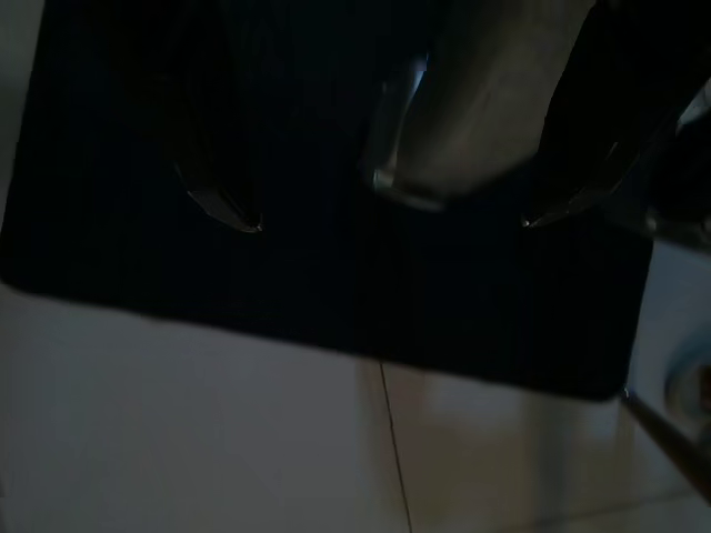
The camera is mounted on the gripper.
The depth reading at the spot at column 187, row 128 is 0.070 metres.
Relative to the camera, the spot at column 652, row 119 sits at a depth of 0.067 metres.
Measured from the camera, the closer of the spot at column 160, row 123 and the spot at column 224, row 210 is the spot at column 160, row 123.
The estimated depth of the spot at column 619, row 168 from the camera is 0.078 metres.
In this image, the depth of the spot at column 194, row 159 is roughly 0.076 metres.
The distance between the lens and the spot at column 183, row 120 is 0.068 metres.
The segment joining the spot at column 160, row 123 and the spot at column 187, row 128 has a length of 0.004 metres.
